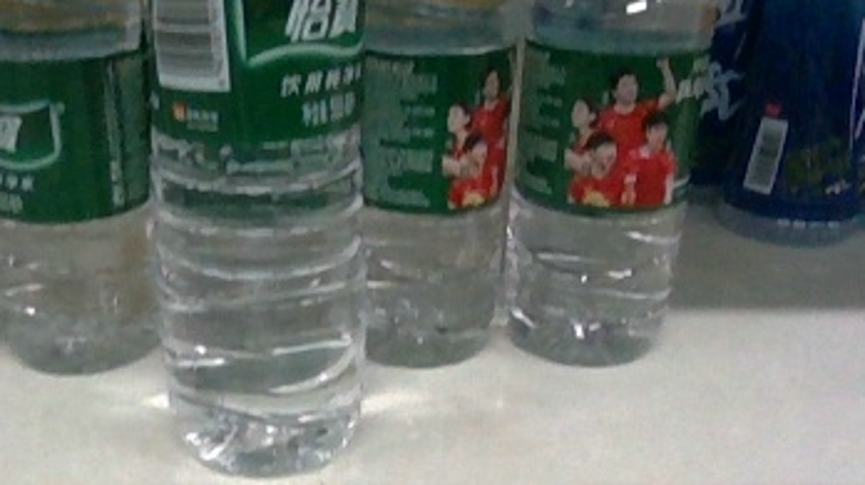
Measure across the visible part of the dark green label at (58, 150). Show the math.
Actual span ≈ 5.3 cm
Edge pixels: (52, 59), (63, 223)
Span in pixels = √((63 − 52)² + (223 − 59)²) = 164 px
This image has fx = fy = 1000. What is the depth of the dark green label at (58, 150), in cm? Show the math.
Depth = focal length × actual span ÷ span in pixels = 1000 × 5.3 ÷ 164 = 32.3 cm
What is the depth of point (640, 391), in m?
0.362
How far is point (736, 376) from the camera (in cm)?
37.2
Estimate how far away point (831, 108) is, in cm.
46.3
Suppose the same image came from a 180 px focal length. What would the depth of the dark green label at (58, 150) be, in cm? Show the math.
Depth = focal length × actual span ÷ span in pixels = 180 × 5.3 ÷ 164 = 5.8 cm
